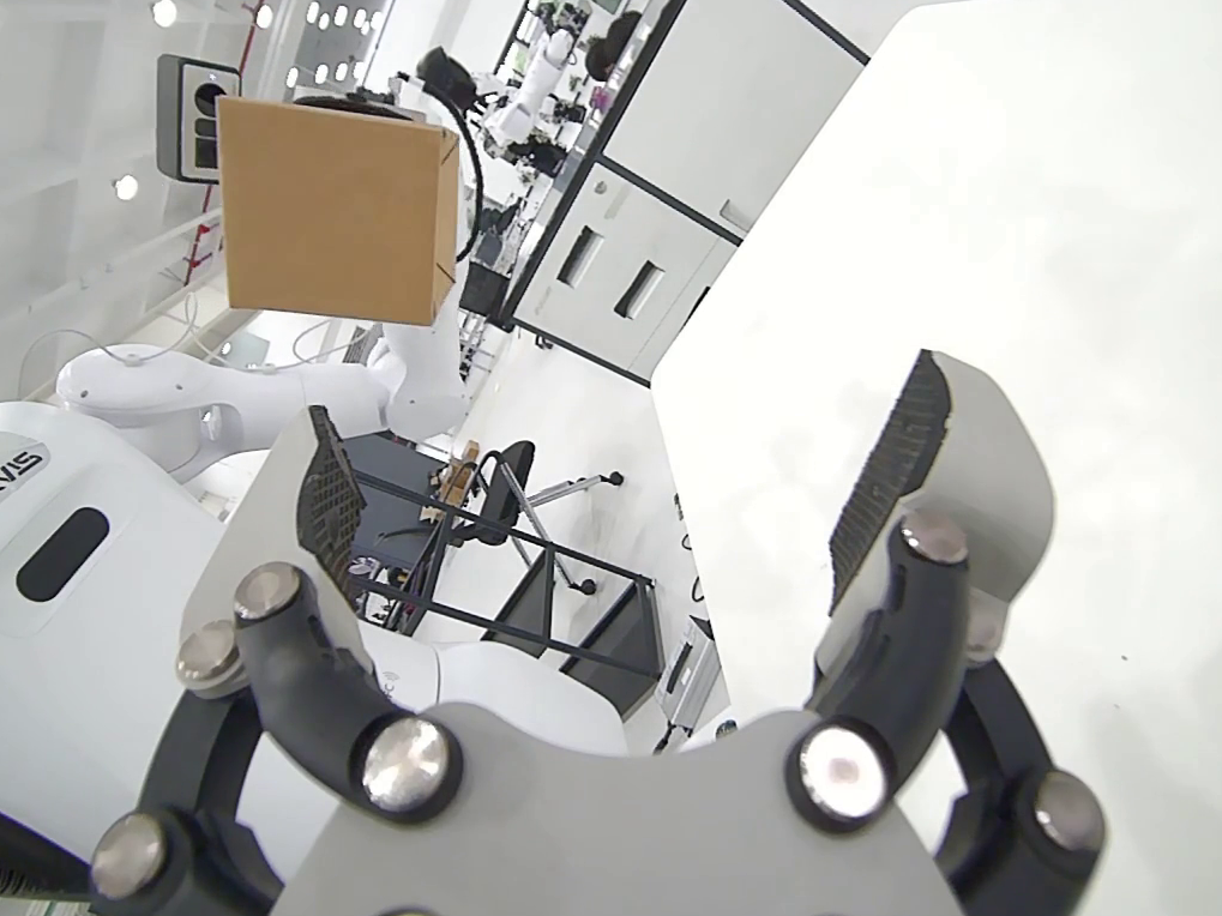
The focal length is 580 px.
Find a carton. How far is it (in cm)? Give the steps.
Pixel: (338, 212)
Endpoints: (323, 314), (343, 111)
Span in the image = √((343 - 323)² + (314 - 111)²) = 204 px
Physical span ≈ 7.8 cm
Distance from the camera = focal length × physical span / span in the image = 580 × 7.8 / 204 = 22.2 cm
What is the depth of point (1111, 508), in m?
0.276
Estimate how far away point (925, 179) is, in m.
0.516
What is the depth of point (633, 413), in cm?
277.4
